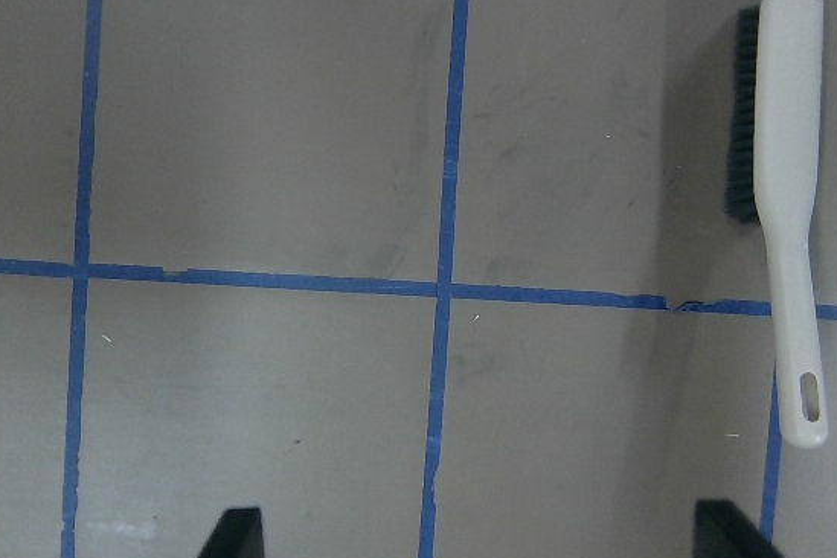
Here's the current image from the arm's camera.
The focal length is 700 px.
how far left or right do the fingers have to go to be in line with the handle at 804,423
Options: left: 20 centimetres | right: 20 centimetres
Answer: right: 20 centimetres
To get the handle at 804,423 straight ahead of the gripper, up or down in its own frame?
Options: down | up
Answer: down
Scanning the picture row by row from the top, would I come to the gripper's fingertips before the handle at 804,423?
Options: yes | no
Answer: no
